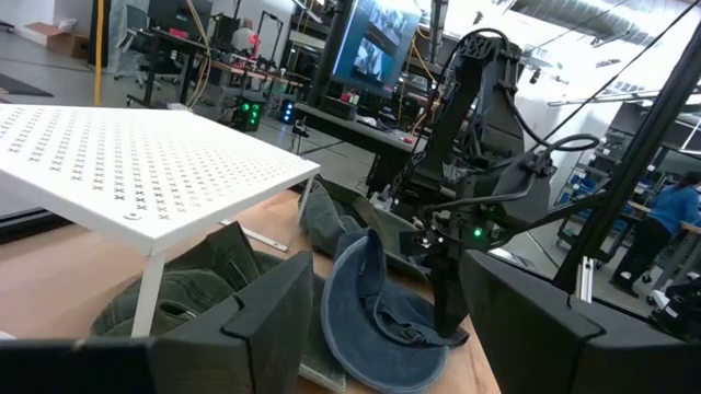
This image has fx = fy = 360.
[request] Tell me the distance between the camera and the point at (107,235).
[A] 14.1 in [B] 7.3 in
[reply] B
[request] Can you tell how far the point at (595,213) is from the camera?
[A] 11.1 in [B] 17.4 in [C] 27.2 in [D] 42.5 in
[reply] C
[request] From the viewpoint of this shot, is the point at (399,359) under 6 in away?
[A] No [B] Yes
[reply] A
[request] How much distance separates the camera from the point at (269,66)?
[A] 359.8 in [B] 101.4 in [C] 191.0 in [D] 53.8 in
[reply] C
